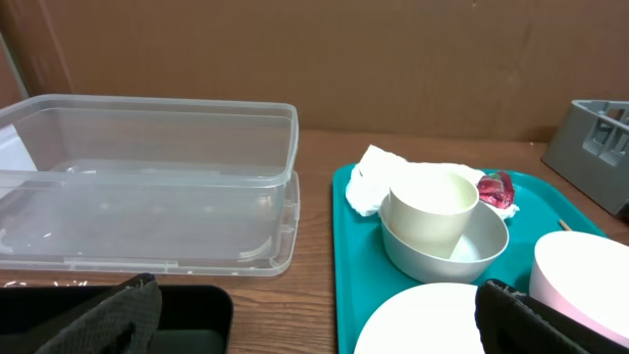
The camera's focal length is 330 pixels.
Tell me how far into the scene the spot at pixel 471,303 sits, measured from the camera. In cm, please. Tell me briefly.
26.9 cm, roughly.

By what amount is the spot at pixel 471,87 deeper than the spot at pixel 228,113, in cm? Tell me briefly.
Something like 15.7 cm.

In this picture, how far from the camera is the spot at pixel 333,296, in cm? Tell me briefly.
The camera is 29.8 cm from the spot at pixel 333,296.

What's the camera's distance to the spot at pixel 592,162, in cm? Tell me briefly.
Maybe 45.5 cm.

